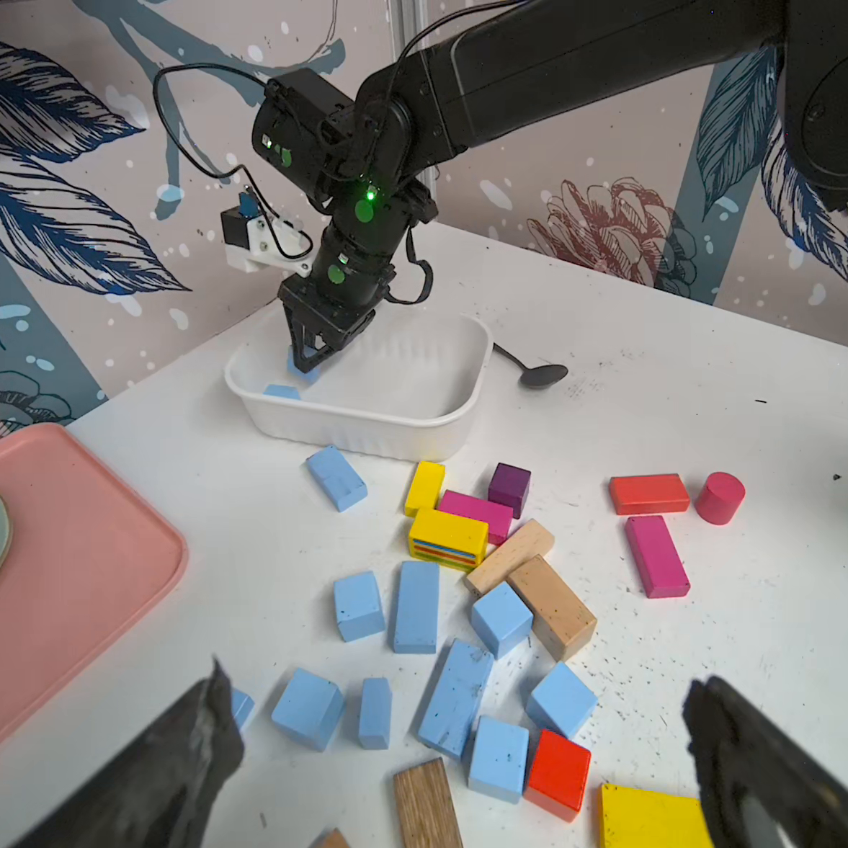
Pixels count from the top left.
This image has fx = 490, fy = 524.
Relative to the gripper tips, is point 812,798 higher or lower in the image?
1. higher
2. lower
2. lower
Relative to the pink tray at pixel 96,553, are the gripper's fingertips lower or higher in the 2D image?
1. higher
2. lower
2. lower
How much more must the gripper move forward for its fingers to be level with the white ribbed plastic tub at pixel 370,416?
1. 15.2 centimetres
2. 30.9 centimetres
2. 30.9 centimetres
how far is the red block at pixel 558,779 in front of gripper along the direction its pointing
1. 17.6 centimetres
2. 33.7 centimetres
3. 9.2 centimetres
3. 9.2 centimetres
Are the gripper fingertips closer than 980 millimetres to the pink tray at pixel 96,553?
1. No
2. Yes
2. Yes
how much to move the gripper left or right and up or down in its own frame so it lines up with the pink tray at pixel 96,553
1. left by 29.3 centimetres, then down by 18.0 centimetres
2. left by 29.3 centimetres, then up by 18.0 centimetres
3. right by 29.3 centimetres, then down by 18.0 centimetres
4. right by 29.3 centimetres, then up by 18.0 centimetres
1. left by 29.3 centimetres, then down by 18.0 centimetres
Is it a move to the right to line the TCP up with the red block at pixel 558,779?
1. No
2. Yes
2. Yes
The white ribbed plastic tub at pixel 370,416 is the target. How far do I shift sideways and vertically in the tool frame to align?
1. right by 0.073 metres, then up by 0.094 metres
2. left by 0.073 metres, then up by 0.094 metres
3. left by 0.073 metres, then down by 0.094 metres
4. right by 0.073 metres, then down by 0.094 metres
3. left by 0.073 metres, then down by 0.094 metres
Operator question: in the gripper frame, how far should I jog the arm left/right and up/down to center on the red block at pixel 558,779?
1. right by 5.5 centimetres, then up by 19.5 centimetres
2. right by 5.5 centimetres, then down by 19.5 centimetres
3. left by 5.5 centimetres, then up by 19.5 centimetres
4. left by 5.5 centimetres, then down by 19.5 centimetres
2. right by 5.5 centimetres, then down by 19.5 centimetres
